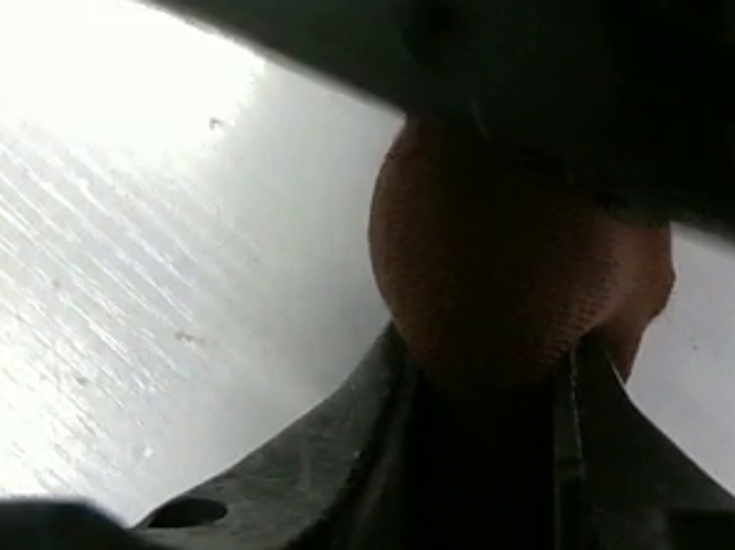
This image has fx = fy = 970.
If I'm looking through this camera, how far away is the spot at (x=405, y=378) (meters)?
0.117 m.
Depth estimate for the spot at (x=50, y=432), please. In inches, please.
6.2 in.
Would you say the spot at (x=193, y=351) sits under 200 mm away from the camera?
Yep.
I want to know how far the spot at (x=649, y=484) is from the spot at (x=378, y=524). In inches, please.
1.0 in.
